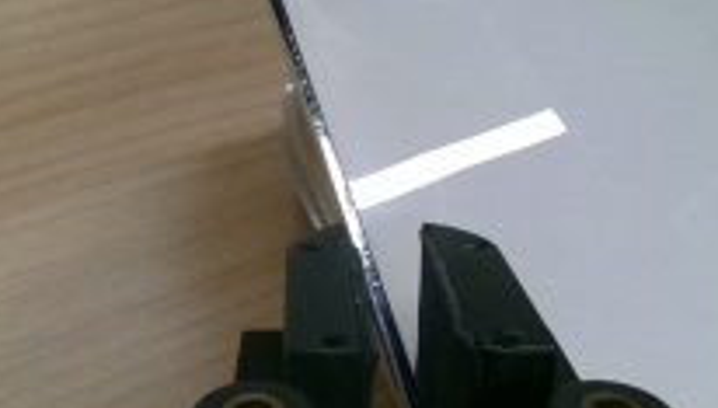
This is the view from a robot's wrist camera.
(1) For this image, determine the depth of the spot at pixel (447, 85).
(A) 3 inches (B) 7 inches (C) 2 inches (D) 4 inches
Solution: B
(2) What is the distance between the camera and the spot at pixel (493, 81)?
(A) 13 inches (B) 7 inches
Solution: B
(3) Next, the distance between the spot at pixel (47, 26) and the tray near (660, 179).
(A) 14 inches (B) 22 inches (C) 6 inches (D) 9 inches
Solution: C
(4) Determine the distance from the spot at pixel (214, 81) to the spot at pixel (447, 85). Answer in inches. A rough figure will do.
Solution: 2 inches
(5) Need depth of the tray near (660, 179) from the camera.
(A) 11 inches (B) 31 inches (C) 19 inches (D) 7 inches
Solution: D
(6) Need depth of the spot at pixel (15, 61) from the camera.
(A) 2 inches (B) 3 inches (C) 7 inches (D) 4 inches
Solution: C
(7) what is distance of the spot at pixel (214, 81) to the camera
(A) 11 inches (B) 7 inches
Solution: B
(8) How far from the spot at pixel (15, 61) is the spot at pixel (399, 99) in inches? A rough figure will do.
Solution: 3 inches
